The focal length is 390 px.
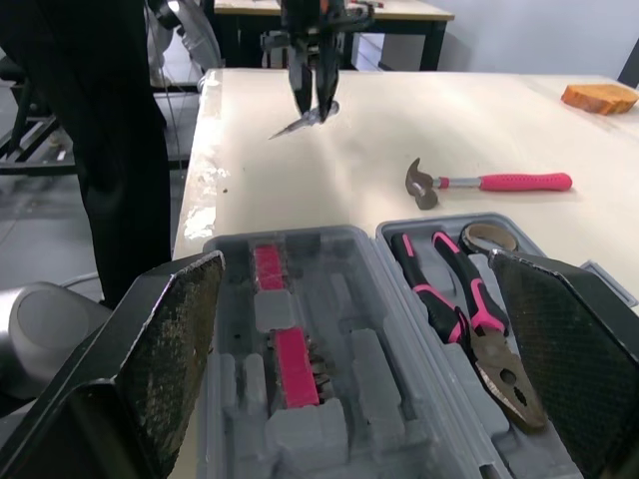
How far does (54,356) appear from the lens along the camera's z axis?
315mm

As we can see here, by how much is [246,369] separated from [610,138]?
1.835ft

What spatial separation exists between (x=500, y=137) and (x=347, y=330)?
1.246 feet

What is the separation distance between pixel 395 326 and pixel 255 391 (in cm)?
8.8

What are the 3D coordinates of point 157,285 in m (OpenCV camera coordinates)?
(-0.030, 0.009, 0.069)

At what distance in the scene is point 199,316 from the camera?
0.081 meters

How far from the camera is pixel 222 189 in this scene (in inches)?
14.79

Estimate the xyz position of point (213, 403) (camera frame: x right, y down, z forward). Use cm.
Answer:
(-5.4, 8.2, 19.1)

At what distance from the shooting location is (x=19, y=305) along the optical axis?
0.313m

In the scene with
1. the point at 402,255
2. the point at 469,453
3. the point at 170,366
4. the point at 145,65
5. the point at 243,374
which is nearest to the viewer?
the point at 170,366

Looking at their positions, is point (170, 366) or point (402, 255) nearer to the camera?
point (170, 366)

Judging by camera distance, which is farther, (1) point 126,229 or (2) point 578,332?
(1) point 126,229

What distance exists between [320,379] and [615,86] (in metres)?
0.683

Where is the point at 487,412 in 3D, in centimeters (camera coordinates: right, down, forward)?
(8.2, 8.8, 19.3)

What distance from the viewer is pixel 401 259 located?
27.7cm

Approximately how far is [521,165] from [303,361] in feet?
1.167

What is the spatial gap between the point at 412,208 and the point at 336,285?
130 mm

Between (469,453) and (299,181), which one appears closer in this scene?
(469,453)

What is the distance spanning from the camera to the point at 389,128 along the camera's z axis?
490 millimetres

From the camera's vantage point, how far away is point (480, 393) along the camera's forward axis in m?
0.201

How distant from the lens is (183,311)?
7.3 cm

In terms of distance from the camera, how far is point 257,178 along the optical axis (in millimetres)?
390

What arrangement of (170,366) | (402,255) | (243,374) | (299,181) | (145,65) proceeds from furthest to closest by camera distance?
(145,65) > (299,181) > (402,255) > (243,374) > (170,366)
